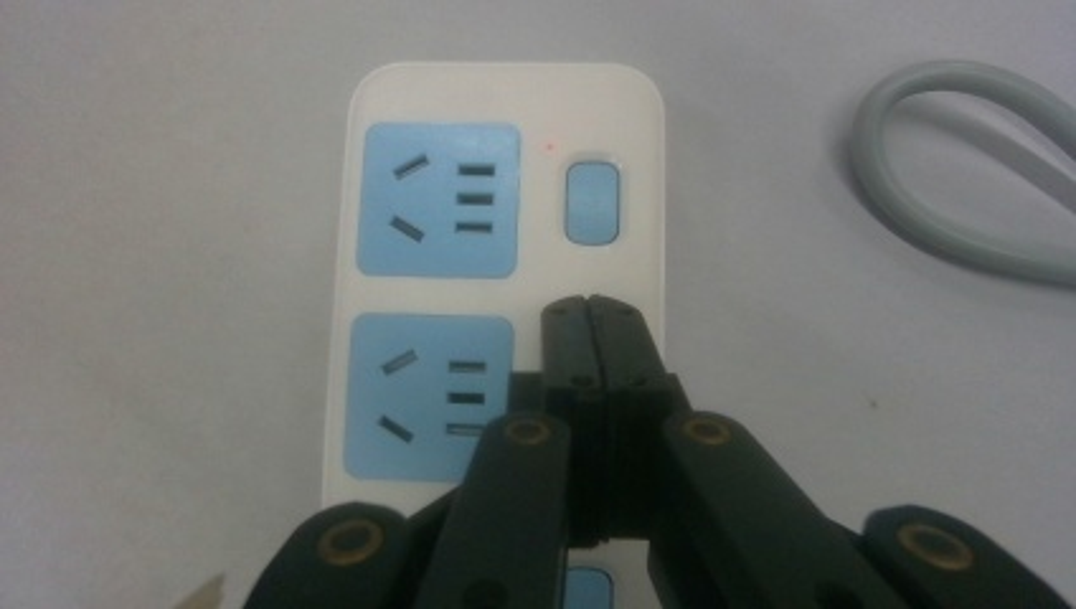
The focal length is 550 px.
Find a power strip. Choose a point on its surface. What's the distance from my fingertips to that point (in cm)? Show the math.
Where the fingertips would meet: at (580, 336), depth ≈ 11.2 cm
Power strip: at (503, 214), depth ≈ 11.8 cm
Ahead = object depth − fingertip depth = 11.8 − 11.2 = 0.6 cm
Right of the fingertips ≈ -1.6 cm
Down from the fingertips ≈ -2.6 cm
Distance = √(ahead² + right² + down²) = √(0.6² + (-1.6)² + (-2.6)²) = 3.1 cm
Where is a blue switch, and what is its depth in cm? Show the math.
Pixel: (592, 224)
Edges: (592, 163), (592, 244)
Size in pixels = 244 − 163 = 81 px
Physical size ≈ 1.8 cm
Distance = focal length × physical size ÷ size in pixels = 550 × 1.8 ÷ 81 = 12.2 cm
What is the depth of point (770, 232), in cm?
14.5
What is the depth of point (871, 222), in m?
0.144
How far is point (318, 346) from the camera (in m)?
0.146
